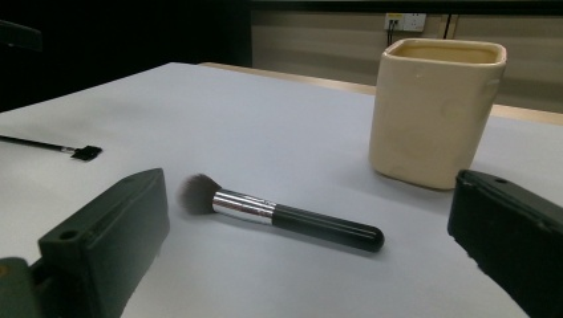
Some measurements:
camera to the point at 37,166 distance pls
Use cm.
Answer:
31.6 centimetres.
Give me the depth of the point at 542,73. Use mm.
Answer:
1180 millimetres.
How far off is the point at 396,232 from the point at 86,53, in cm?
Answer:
107.2 centimetres.
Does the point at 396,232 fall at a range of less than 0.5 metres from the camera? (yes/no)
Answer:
Yes.
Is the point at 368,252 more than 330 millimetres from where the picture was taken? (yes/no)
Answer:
No.
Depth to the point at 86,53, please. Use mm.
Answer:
917 millimetres.
